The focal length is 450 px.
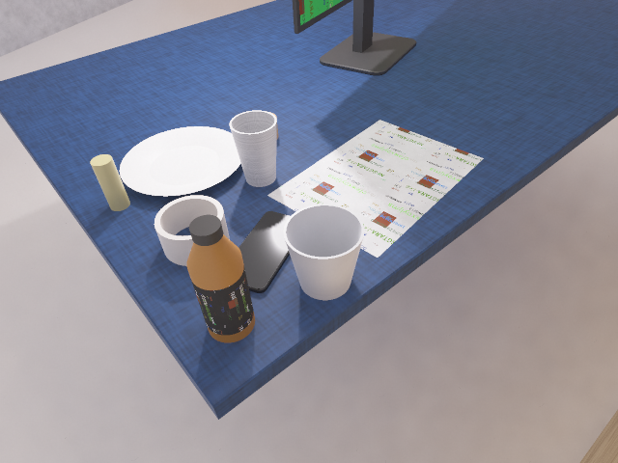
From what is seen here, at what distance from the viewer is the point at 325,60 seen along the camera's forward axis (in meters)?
1.050

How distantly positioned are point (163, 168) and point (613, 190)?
5.592ft

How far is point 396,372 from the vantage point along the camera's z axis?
120.8 centimetres

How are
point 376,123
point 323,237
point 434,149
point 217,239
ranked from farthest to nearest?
point 376,123, point 434,149, point 323,237, point 217,239

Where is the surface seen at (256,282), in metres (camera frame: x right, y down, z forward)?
(-0.066, 0.063, 0.563)

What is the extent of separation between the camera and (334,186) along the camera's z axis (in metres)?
0.711

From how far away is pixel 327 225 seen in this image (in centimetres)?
55.8

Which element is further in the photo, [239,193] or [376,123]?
[376,123]

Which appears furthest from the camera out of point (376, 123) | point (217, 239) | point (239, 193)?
point (376, 123)

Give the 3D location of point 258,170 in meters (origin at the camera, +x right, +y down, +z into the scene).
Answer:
(-0.078, -0.094, 0.693)

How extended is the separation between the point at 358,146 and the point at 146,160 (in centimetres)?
36.9

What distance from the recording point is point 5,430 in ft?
3.740

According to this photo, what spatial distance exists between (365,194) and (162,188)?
318mm

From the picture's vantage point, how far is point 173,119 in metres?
0.897

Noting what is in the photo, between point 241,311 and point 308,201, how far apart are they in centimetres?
25.3

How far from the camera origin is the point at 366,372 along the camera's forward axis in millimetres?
1212

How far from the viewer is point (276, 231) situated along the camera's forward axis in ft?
2.067

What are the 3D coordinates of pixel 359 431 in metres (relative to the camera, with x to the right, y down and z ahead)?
(0.123, 0.488, 1.098)

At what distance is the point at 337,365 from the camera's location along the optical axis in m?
1.233

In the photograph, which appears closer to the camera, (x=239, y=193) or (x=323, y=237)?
(x=323, y=237)

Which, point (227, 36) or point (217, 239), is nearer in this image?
point (217, 239)

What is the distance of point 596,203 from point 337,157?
4.464 ft

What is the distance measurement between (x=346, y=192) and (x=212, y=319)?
1.021 ft
